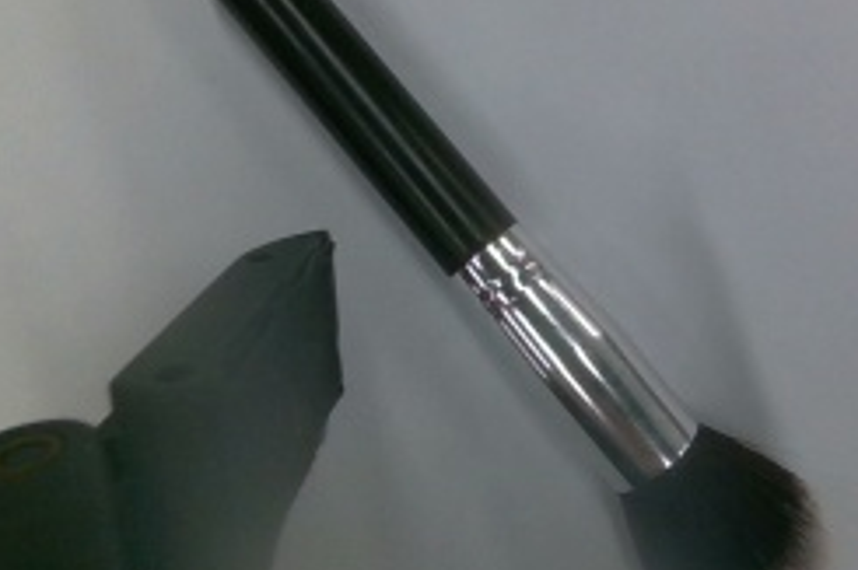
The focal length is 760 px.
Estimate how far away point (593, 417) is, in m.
0.14
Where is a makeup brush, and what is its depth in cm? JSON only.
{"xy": [716, 508], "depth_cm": 13.2}
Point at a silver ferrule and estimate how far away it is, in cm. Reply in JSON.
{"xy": [604, 382], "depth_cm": 13.8}
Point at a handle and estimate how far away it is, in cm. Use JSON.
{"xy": [418, 169], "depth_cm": 13.9}
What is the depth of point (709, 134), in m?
0.15
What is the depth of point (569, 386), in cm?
13.9
